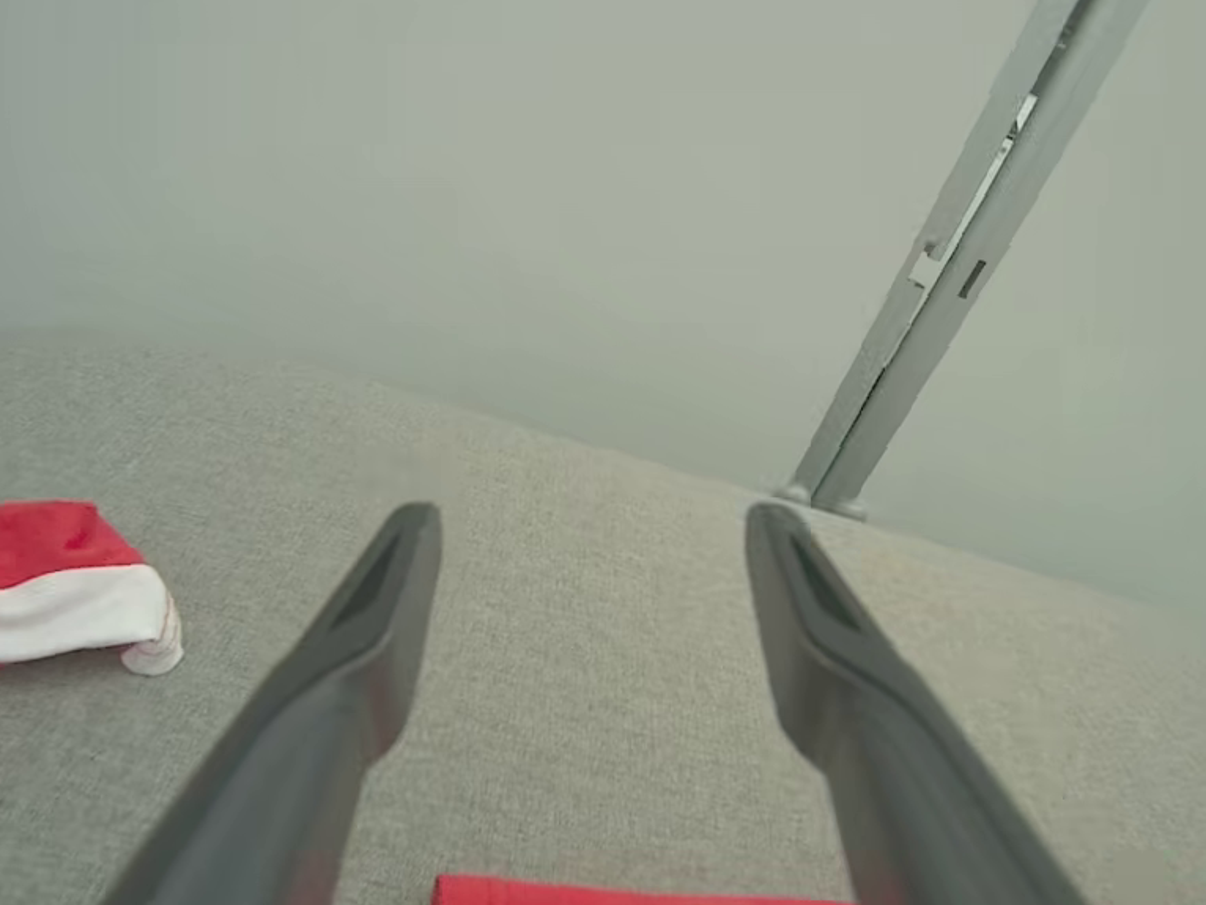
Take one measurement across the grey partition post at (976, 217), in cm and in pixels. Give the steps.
True span ~ 7.4 cm
Edges: (938, 197), (1012, 237)
Span in pixels = sqrt((1012 - 938)**2 + (237 - 197)**2) = 84 px
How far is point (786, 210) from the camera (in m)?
0.651
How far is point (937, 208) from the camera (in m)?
0.646
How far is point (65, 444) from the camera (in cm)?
32.4
